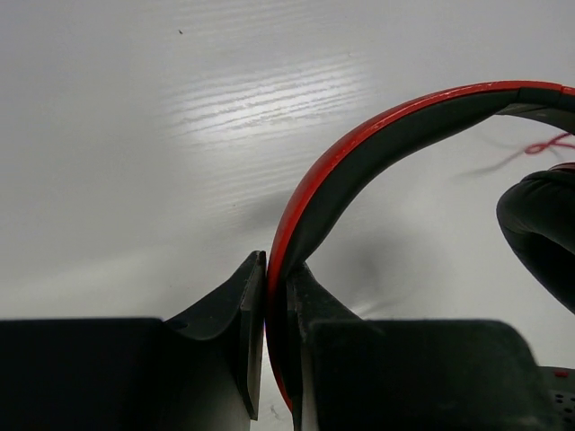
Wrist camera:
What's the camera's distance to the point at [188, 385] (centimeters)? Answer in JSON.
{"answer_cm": 4.6}
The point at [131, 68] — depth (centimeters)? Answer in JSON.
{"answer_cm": 20.9}
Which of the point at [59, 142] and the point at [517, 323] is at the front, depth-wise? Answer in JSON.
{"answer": "point at [59, 142]"}
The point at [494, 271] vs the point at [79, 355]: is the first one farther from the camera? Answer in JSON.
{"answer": true}
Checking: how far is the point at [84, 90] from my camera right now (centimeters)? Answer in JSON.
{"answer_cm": 20.2}
